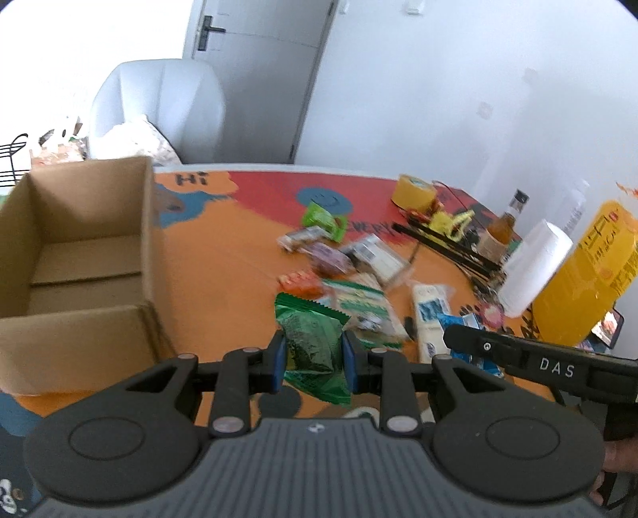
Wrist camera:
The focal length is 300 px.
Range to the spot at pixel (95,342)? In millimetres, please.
Maybe 128 millimetres.

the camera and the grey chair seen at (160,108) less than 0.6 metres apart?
Nope

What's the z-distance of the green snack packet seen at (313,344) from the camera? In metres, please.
It's roughly 0.137 metres from the lens.

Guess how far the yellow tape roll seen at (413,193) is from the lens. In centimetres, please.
I'd say 51.1 centimetres.

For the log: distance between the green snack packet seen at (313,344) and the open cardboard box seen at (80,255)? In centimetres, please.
Looks like 28.1 centimetres.

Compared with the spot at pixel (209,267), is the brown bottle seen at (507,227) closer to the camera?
Nope

